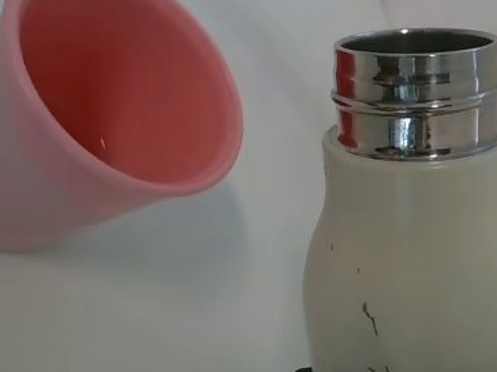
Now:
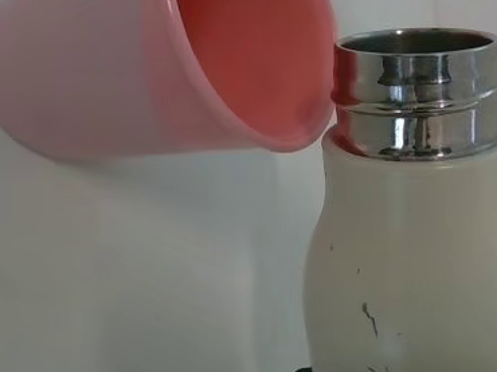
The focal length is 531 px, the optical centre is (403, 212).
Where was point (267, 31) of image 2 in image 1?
[170, 92]
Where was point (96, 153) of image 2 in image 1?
[36, 241]
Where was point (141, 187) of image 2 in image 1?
[100, 263]
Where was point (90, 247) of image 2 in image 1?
[57, 329]
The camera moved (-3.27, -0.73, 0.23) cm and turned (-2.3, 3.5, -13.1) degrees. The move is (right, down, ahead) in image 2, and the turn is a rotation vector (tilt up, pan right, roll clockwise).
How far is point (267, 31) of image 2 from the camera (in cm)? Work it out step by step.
Same point in image 1: (170, 92)
Lens distortion: small
Corrected for the turn = (170, 92) rotated by (2.3, -3.5, 13.1) degrees = (165, 10)
Parallax in x = 165 - 267 = -102 px
Pixels from centre = 165 - 403 = -238 px
Depth = (focal length * move right - pixels from centre * move ahead) / parallax = (531 * (-3.27) - (-238) * 0.23) / (-102) = (-1736.37 - (-54.74)) / (-102) = -1681.63 / (-102) = 16.5 cm
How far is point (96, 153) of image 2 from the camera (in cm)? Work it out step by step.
Same point in image 1: (36, 241)
Lens distortion: small
Corrected for the turn = (36, 241) rotated by (2.3, -3.5, 13.1) degrees = (-9, 129)
Parallax in x = -9 - 96 = -105 px
Pixels from centre = -9 - 403 = -412 px
Depth = (focal length * move right - pixels from centre * move ahead) / parallax = (531 * (-3.27) - (-412) * 0.23) / (-105) = (-1736.37 - (-94.76)) / (-105) = -1641.61 / (-105) = 15.6 cm
